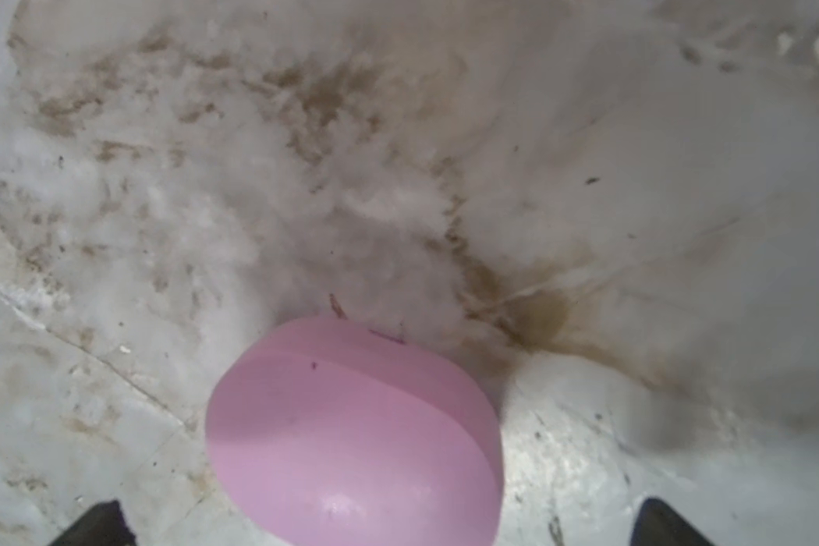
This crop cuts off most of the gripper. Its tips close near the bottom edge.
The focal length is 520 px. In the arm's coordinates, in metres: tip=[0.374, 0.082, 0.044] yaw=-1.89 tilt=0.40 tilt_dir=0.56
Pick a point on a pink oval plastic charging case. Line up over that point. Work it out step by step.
Pink oval plastic charging case: pixel (355, 456)
Where the gripper would land: (380, 515)
Error right in the image ≈ -0.004 m
Error up in the image ≈ 0.010 m
Image right, in the arm's axes = (cos(yaw), sin(yaw)) = (cos(-1.89), sin(-1.89)) = (-0.314, -0.949)
Image up, in the arm's axes = (-sin(yaw), cos(yaw)) = (0.949, -0.314)
Move = error right × image right + error up × image up = -0.004 × (-0.314, -0.949) + 0.010 × (0.949, -0.314) = (0.011, 0.001) m
New position = tip + move = (0.374, 0.082) + (0.011, 0.001) = (0.385, 0.083) m
Distance to move = √(0.011² + 0.001²) = 0.011 m
Lined up already (within 0.02 m)? 0.011 < 0.02, so yes
